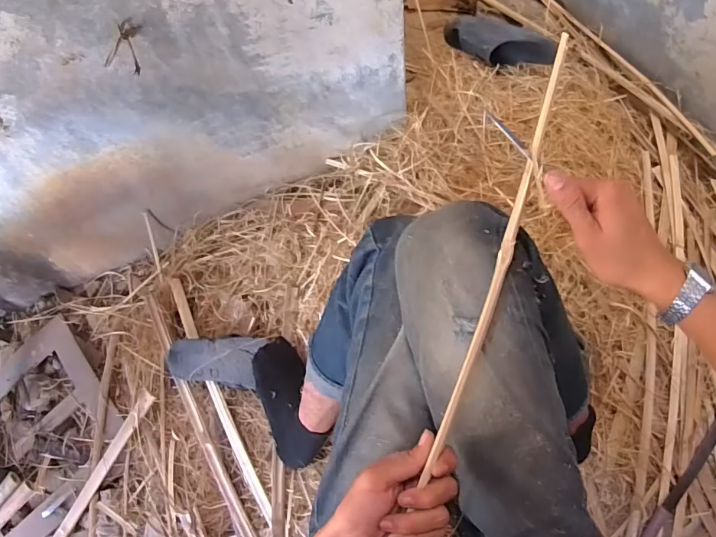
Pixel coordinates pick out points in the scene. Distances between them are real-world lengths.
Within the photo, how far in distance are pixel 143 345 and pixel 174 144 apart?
0.437m

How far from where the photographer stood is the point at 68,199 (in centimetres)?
79.8

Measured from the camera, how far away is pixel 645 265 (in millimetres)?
327

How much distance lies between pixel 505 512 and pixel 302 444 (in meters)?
0.442

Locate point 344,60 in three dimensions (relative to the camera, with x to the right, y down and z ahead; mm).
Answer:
(-30, -352, 754)

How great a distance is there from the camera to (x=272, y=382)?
0.835 meters

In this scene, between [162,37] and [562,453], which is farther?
[162,37]

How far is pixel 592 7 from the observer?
1056mm

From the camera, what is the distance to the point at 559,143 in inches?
36.48

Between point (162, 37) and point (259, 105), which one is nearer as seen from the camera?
point (162, 37)

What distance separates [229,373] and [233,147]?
432mm

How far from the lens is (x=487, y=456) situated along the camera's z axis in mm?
389

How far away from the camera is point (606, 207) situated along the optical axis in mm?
343

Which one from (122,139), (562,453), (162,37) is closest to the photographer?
(562,453)

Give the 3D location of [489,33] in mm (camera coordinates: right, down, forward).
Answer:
(280, -509, 907)

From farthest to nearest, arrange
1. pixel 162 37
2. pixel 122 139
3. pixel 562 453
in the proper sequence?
pixel 122 139 → pixel 162 37 → pixel 562 453

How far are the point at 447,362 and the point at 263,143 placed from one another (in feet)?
2.072

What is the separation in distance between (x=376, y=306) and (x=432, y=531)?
0.254 metres

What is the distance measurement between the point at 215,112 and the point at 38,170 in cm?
35.9

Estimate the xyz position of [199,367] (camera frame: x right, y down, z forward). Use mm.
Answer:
(-307, 196, 868)

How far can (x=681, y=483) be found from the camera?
0.671 metres

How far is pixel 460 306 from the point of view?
0.390 meters

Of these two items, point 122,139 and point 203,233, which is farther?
point 203,233
